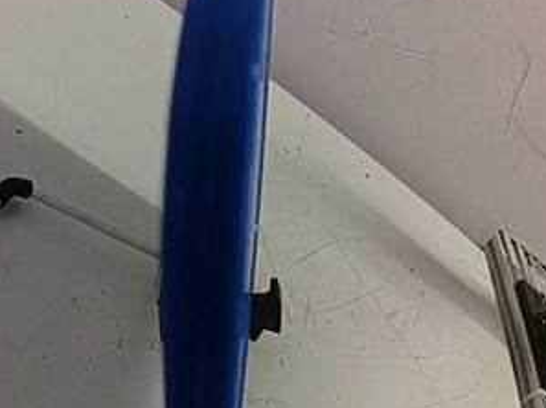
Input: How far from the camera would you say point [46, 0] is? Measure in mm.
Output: About 527 mm.
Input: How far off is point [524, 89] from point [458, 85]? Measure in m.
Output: About 0.083 m.
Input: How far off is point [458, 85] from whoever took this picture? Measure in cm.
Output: About 72.4 cm.
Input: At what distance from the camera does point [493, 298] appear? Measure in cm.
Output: About 67.4 cm.
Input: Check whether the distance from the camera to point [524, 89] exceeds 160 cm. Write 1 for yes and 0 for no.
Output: 0
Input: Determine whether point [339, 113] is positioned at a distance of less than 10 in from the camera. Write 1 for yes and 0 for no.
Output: 0
